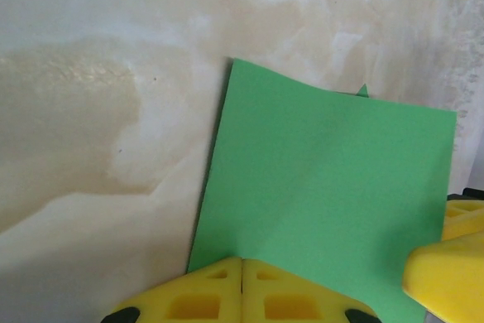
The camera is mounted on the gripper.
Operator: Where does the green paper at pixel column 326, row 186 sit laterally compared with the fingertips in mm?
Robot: Right by 24 mm
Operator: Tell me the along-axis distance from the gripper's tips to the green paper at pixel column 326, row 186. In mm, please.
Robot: 11 mm
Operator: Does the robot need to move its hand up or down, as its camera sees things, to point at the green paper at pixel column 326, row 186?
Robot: Up
